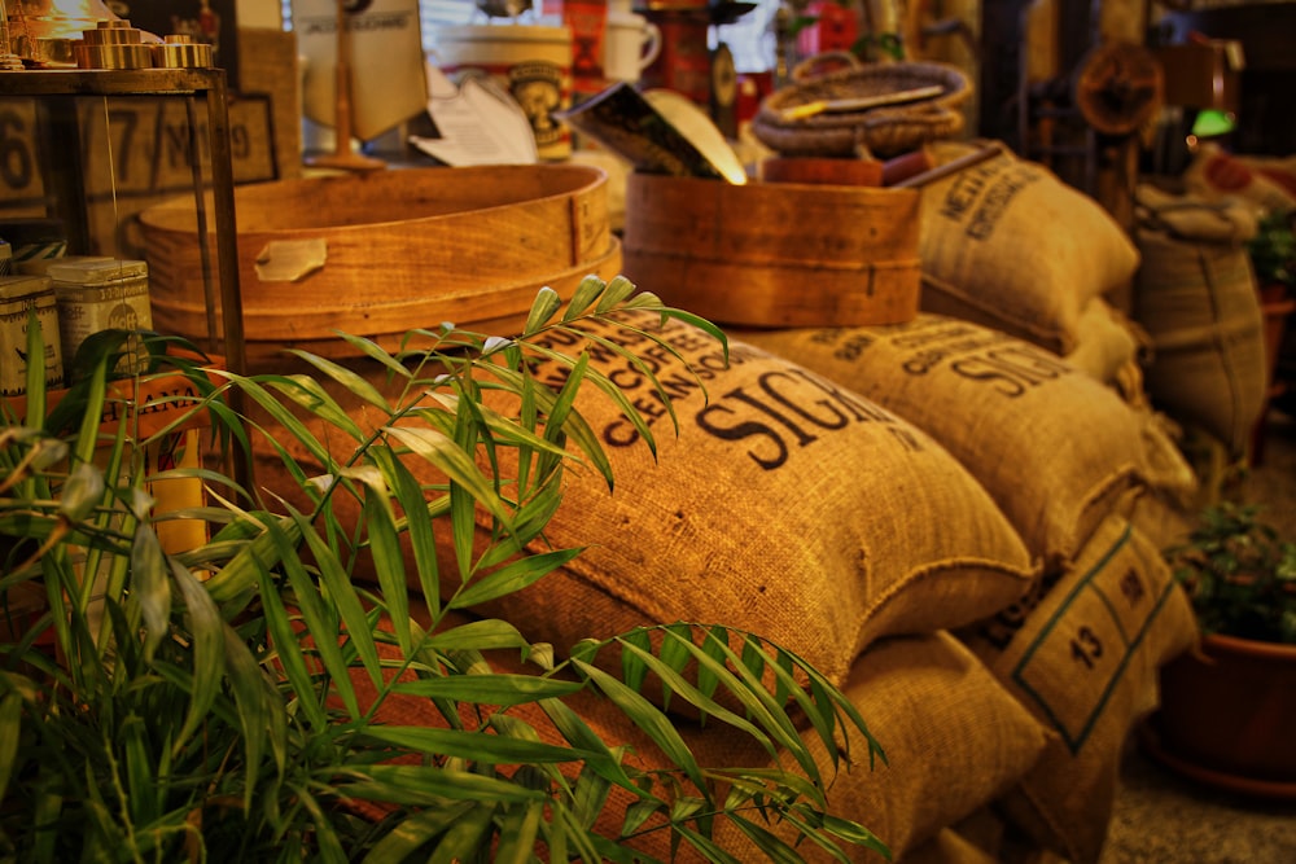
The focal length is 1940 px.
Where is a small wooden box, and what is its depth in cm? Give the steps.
Position in the image: (774, 251)
Edge pixels: (626, 236), (919, 267)
Size in pixels = √((919 − 626)² + (267 − 236)²) = 295 px
Real size ≈ 36.9 cm
Depth = focal length × real size ÷ size in pixels = 1940 × 36.9 ÷ 295 = 242.7 cm
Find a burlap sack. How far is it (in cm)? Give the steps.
Position in the image: (757, 509)
Edge pixels: (265, 464), (1029, 555)
Size in pixels = √((1029 − 265)² + (555 − 464)²) = 769 px
Real size ≈ 75.4 cm
Depth = focal length × real size ÷ size in pixels = 1940 × 75.4 ÷ 769 = 190.2 cm
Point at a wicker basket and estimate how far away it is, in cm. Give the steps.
Position in the image: (866, 122)
Edge pixels: (752, 127), (970, 93)
Size in pixels = √((970 − 752)² + (127 − 93)²) = 221 px
Real size ≈ 31.5 cm
Depth = focal length × real size ÷ size in pixels = 1940 × 31.5 ÷ 221 = 276.5 cm
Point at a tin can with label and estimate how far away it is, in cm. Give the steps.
Position in the image: (517, 73)
Edge pixels: (437, 27), (570, 130)
Size in pixels = √((570 − 437)² + (130 − 27)²) = 168 px
Real size ≈ 23.1 cm
Depth = focal length × real size ÷ size in pixels = 1940 × 23.1 ÷ 168 = 266.8 cm
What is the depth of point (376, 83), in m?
2.398
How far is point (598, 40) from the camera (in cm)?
298.3
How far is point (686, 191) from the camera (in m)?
2.403
